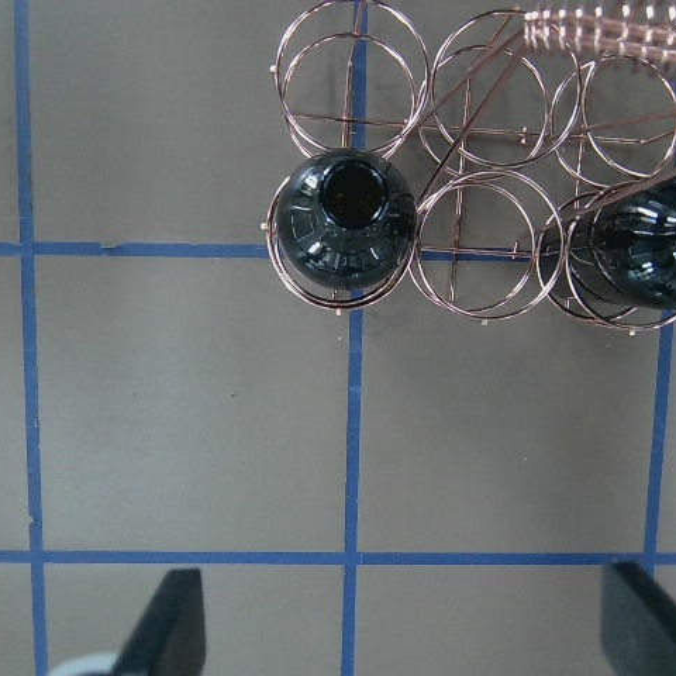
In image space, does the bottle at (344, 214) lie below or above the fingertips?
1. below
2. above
2
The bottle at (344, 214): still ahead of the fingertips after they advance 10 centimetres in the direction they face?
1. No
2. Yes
1
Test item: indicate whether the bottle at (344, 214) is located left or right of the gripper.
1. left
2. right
1
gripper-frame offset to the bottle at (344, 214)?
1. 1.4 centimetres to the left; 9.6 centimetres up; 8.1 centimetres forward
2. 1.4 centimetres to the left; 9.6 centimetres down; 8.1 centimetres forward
1
